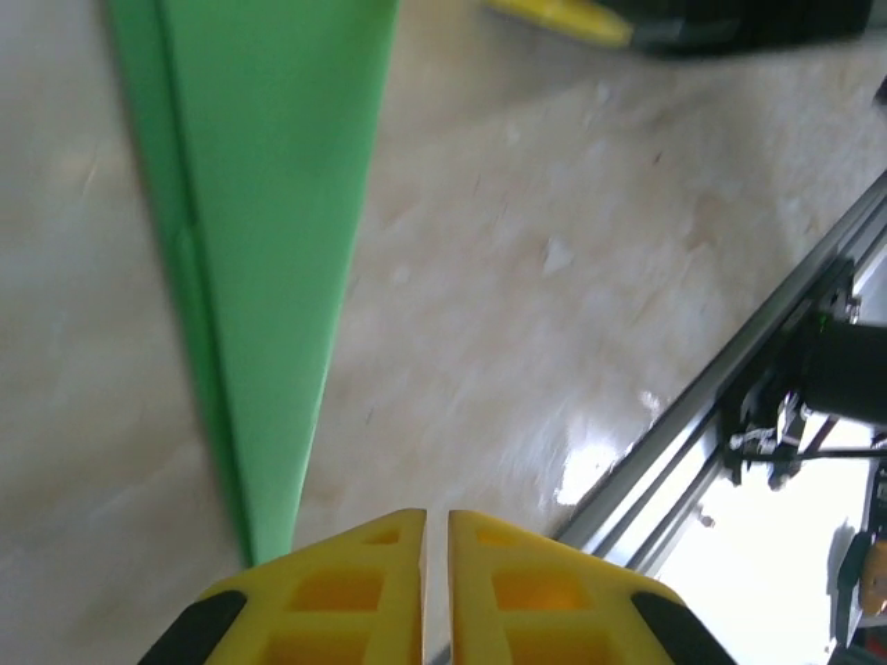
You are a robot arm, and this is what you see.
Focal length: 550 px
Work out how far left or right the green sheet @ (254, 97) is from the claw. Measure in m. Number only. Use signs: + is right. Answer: -0.037
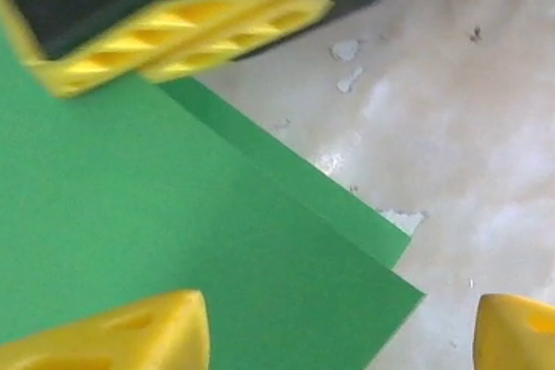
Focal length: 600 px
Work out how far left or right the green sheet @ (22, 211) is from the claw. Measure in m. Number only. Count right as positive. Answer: -0.069
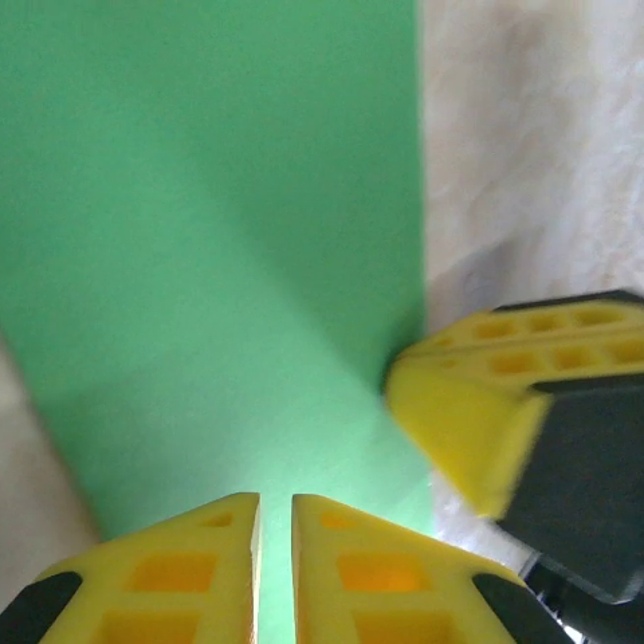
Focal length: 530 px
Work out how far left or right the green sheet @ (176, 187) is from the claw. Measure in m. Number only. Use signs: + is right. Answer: -0.015
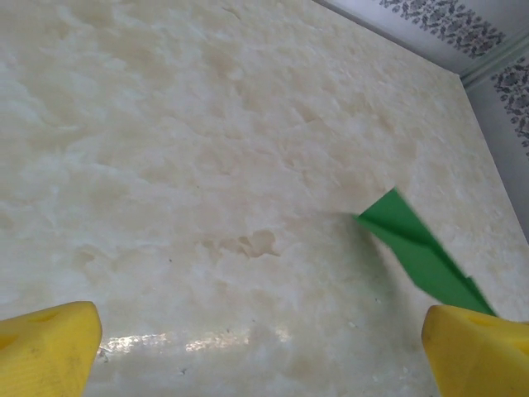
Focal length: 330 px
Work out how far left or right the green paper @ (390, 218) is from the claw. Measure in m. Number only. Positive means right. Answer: +0.131
